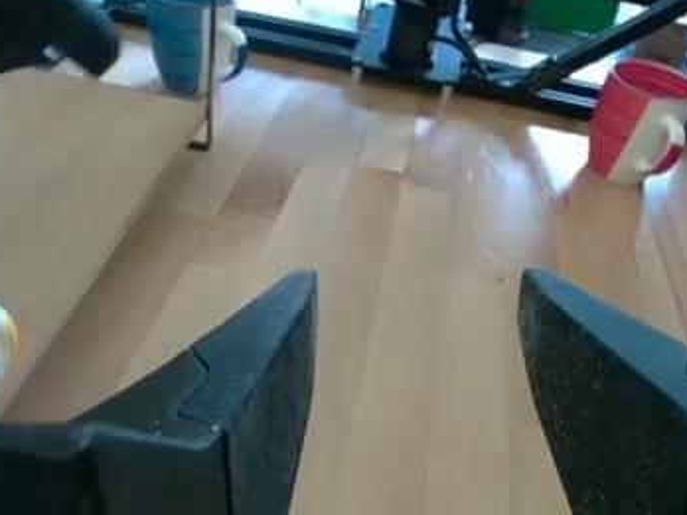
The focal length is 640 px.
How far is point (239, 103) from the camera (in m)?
0.672
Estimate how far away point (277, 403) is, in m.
0.076
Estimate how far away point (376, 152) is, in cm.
63.1
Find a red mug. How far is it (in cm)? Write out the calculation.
Position in the image: (648, 97)
Edge pixels: (621, 181), (659, 65)
Span in the image = sqrt((659 - 621)**2 + (181 - 65)**2) = 122 px
Real span ~ 12.0 cm
Depth = focal length * real span / span in the image = 640 * 12.0 / 122 = 63.0 cm
